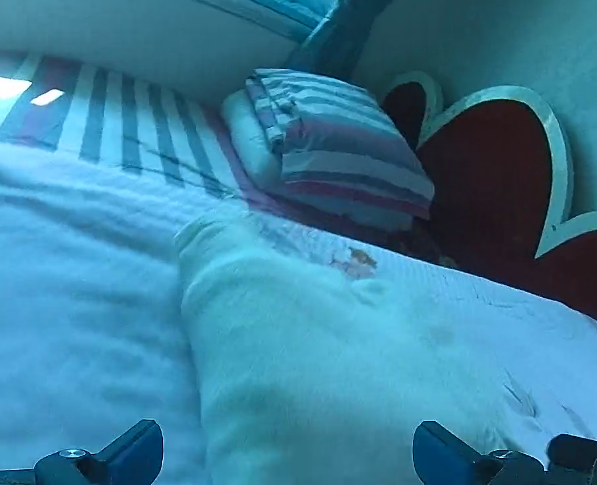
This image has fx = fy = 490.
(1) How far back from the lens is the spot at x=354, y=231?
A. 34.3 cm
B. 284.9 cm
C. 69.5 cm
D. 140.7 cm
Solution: D
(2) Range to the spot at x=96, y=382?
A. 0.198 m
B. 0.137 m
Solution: A
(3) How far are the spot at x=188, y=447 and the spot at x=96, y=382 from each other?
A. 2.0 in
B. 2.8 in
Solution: A
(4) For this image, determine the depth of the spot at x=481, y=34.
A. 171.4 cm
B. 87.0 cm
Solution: A
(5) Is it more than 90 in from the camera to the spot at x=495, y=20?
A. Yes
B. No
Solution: B
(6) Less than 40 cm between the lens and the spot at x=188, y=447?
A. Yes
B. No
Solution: A
